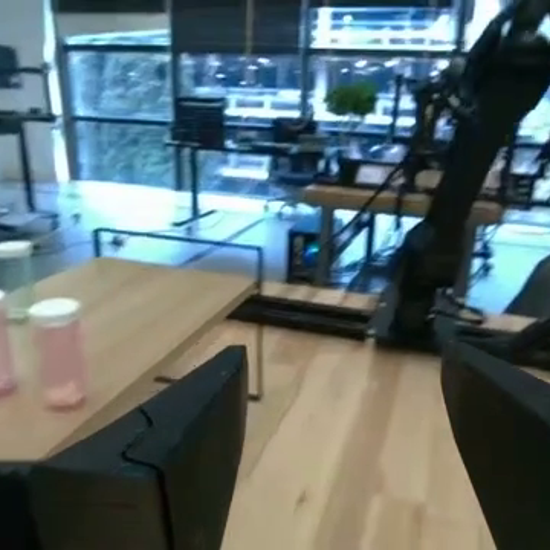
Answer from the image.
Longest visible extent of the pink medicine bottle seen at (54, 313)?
6.4 centimeters

